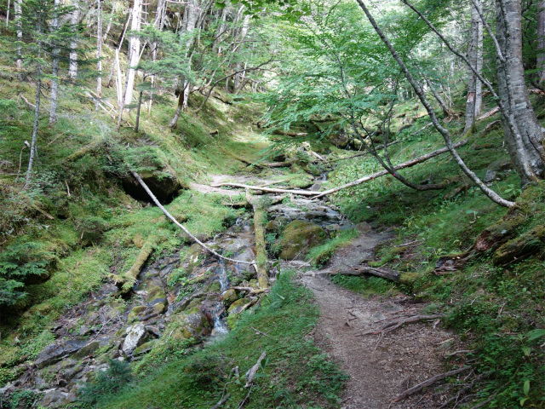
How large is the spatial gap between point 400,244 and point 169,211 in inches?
331

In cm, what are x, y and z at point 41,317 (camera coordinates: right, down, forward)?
(-540, 263, 675)

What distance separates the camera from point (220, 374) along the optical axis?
3.47 metres

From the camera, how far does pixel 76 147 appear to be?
10.3m

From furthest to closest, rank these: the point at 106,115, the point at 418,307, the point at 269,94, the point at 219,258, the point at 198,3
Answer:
1. the point at 198,3
2. the point at 106,115
3. the point at 219,258
4. the point at 269,94
5. the point at 418,307

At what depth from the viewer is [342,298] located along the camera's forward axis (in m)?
5.25

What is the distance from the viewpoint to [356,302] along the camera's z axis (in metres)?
4.98

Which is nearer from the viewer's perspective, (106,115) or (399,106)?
(106,115)

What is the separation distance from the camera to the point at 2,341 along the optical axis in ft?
19.9

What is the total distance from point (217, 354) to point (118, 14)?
23576 millimetres

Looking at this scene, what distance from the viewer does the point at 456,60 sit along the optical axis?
57.2 ft

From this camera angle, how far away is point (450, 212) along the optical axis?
20.5ft

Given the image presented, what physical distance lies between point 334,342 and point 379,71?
5.64 meters

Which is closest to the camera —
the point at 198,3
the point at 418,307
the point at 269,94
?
the point at 418,307

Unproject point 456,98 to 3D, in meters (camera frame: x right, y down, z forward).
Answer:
(11.46, -6.62, 18.06)

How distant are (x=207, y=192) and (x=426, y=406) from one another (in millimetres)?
12110

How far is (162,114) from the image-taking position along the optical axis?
57.8 ft

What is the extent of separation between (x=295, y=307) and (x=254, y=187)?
9.50 meters

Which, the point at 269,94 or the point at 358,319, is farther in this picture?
the point at 269,94

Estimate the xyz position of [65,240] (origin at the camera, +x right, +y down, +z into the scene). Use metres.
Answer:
(-6.02, 1.05, 8.40)

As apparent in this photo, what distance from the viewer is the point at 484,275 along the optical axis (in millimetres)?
3670

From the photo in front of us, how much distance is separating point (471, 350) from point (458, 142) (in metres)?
9.00

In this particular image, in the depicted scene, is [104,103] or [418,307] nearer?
[418,307]
